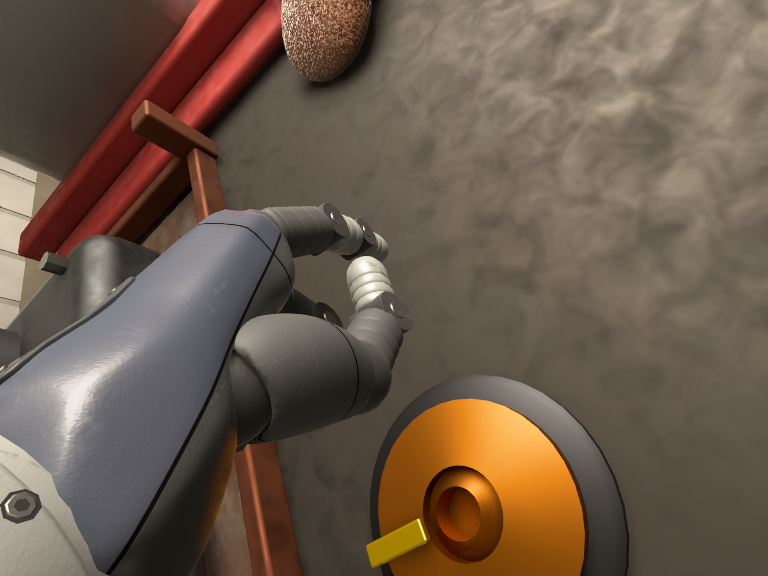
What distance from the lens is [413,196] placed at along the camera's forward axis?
705 mm

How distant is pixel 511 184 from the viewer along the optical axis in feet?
2.000

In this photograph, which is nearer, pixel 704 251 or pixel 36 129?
pixel 704 251

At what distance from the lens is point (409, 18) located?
2.758 feet

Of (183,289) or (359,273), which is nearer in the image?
(183,289)

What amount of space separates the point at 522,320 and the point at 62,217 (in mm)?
1393

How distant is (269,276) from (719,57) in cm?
60.4

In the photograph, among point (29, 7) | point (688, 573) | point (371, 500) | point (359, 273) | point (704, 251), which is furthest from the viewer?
point (29, 7)

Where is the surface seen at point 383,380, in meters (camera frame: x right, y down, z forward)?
(0.000, 0.026, 0.132)

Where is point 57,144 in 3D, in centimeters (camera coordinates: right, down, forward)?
(-88.9, -39.1, 126.1)

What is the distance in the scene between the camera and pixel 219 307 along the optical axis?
98 mm

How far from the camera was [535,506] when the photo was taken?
43.7 cm

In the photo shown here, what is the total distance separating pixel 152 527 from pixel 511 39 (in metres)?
0.769

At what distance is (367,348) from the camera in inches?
5.28

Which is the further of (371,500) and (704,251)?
(371,500)

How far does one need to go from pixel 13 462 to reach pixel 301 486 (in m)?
0.661

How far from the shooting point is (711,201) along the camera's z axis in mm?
467

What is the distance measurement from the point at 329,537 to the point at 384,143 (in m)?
0.601

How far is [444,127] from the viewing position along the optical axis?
710 millimetres

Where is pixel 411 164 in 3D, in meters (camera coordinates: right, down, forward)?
(0.043, -0.194, 0.728)

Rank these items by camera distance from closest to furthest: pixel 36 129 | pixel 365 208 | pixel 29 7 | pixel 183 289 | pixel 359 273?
pixel 183 289 → pixel 359 273 → pixel 365 208 → pixel 29 7 → pixel 36 129

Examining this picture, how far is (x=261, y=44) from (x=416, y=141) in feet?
1.835

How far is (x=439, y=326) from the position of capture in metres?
0.609
